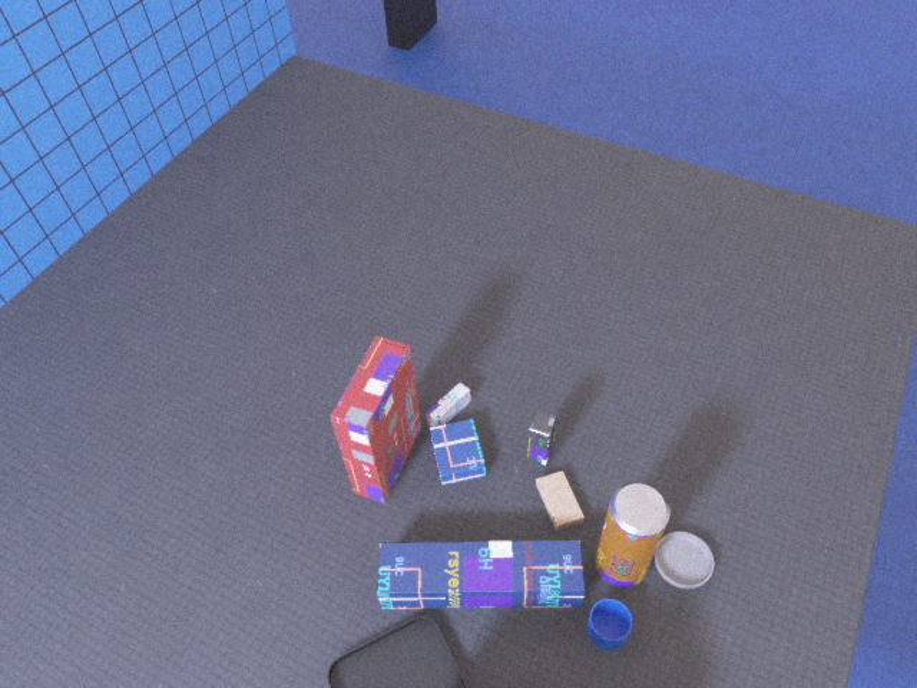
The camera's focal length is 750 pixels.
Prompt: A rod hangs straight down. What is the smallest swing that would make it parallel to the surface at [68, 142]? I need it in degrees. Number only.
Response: 0

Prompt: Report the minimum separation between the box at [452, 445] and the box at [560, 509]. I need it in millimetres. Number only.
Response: 56

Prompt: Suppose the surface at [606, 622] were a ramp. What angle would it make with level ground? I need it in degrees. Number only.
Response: 0

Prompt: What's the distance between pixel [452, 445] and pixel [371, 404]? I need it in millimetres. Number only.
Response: 157

